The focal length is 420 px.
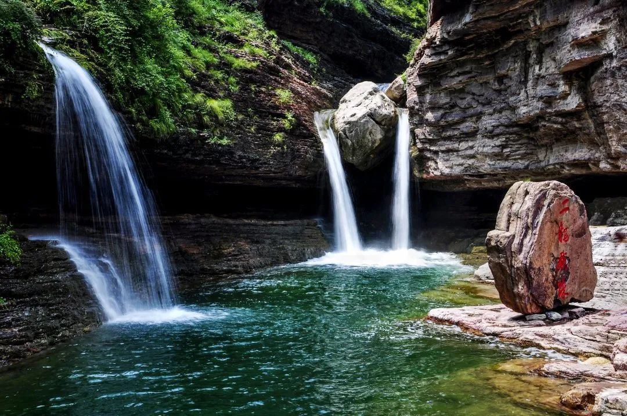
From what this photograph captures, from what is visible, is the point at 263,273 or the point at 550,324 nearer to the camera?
the point at 550,324

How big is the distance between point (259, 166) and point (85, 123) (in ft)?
22.7

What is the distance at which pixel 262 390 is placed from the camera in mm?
5551

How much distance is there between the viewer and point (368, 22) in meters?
26.6

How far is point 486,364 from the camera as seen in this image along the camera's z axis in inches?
238

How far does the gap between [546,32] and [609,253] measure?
8.15 metres

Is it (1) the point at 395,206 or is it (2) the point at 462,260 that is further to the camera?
(1) the point at 395,206

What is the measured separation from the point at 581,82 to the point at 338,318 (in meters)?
11.4

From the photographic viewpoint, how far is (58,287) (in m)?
8.40

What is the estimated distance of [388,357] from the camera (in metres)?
6.58

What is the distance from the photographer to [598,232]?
10703 mm

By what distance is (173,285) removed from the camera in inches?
488

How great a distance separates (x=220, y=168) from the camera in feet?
49.1

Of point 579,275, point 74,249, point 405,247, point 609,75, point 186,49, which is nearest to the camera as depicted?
point 579,275

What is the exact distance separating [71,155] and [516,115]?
14.5 m

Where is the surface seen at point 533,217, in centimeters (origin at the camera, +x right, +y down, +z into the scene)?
(385, 17, 737)

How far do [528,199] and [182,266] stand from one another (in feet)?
33.1

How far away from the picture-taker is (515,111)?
15539mm

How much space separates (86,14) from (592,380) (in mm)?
13759

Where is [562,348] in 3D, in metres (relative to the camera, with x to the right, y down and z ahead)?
(3.78, 2.13, 6.39)

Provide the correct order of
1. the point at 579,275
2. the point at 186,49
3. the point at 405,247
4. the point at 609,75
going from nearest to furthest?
the point at 579,275, the point at 609,75, the point at 186,49, the point at 405,247

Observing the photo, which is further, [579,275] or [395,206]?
[395,206]

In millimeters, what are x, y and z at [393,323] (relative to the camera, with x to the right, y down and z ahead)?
(1609, 2328, 8484)
